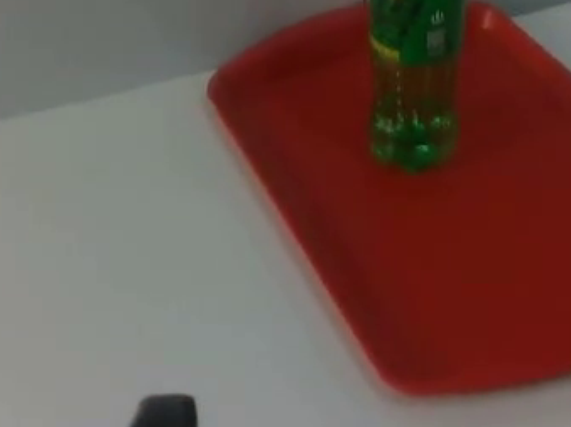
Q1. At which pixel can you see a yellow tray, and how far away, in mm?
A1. Can't see any yellow tray.

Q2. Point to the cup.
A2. Cup not visible.

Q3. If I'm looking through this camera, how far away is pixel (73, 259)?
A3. 691 mm.

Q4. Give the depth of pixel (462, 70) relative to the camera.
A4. 823 mm.

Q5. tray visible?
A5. Yep.

